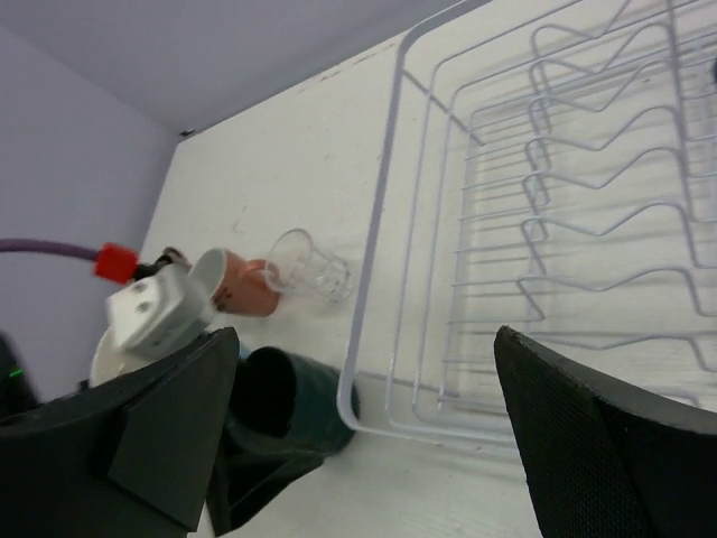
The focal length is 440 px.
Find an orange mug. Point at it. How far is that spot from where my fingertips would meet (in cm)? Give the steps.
Where the fingertips would meet: at (363, 329), depth ≈ 14.9 cm
Orange mug: at (235, 283), depth ≈ 45.9 cm
Ahead = object depth - fingertip depth = 45.9 - 14.9 = 31.0 cm
Right of the fingertips ≈ -13.6 cm
Down from the fingertips ≈ -1.1 cm
Distance = sqrt(ahead^2 + right^2 + down^2) = sqrt(31.0^2 + (-13.6)^2 + (-1.1)^2) = 33.9 cm
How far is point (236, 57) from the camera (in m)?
0.700
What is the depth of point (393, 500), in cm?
34.5
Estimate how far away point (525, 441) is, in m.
0.119
